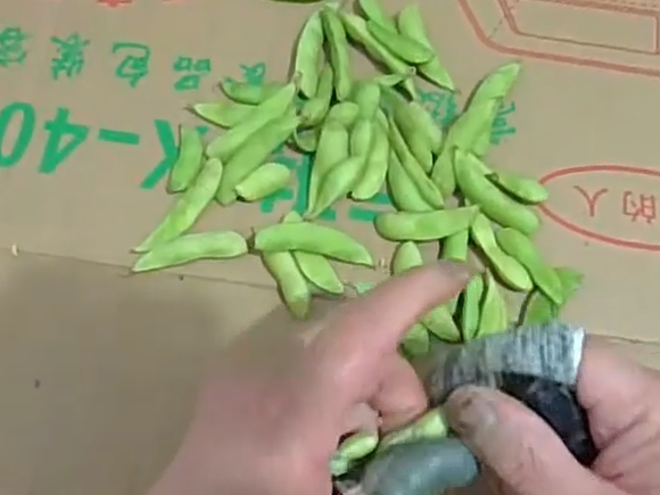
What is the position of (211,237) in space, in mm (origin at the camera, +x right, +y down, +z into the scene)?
(-53, -4, 309)

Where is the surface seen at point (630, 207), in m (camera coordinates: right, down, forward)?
(0.141, -0.019, 0.334)

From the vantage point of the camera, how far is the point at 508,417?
22.2 centimetres

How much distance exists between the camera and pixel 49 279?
305 mm

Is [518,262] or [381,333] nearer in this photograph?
[381,333]

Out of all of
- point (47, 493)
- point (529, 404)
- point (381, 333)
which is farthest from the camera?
point (47, 493)

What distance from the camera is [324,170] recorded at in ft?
1.052

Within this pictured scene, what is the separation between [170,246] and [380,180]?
3.96 inches

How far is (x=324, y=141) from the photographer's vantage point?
12.72 inches

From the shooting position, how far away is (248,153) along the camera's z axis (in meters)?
0.320

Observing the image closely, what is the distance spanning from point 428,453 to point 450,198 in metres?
0.138

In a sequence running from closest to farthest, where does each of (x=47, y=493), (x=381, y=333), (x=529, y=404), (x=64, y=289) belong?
1. (x=381, y=333)
2. (x=529, y=404)
3. (x=47, y=493)
4. (x=64, y=289)

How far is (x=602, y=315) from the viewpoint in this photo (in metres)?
0.312

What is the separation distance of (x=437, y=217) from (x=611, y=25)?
0.159 m

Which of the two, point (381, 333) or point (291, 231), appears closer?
point (381, 333)

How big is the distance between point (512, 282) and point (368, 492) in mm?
129

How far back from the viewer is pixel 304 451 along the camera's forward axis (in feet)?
0.642

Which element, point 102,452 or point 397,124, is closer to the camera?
point 102,452

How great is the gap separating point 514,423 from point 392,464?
0.133ft

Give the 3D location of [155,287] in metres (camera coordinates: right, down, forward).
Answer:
(-0.077, 0.018, 0.307)

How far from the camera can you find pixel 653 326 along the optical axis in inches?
12.38

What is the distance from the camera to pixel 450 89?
0.348 m
